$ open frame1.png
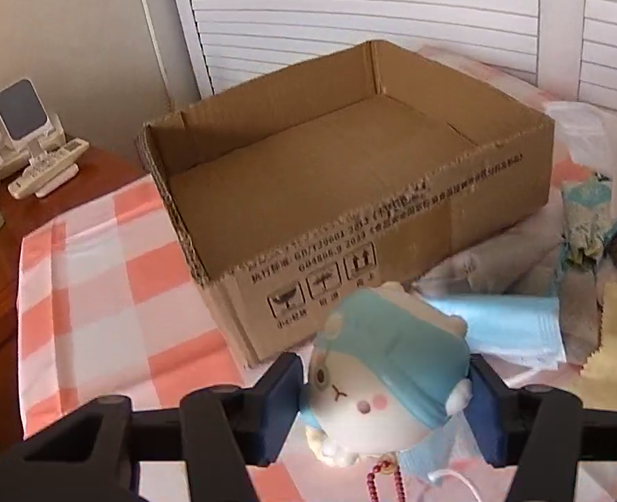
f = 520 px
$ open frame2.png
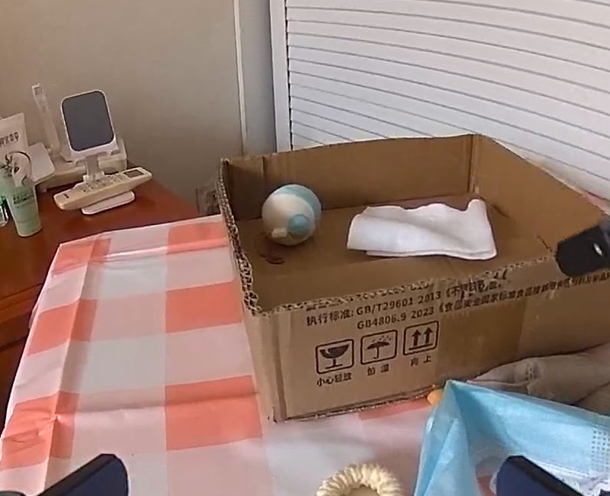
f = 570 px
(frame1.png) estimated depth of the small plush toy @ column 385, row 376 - 119 mm.
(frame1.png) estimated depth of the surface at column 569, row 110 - 455 mm.
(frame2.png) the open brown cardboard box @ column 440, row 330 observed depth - 294 mm.
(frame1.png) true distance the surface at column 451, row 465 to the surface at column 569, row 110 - 379 mm.
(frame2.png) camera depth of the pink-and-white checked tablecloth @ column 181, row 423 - 304 mm.
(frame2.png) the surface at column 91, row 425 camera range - 299 mm.
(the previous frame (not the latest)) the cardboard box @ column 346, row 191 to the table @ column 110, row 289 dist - 201 mm.
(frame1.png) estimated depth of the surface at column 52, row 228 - 472 mm.
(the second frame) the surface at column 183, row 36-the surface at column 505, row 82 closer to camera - The surface at column 505, row 82.
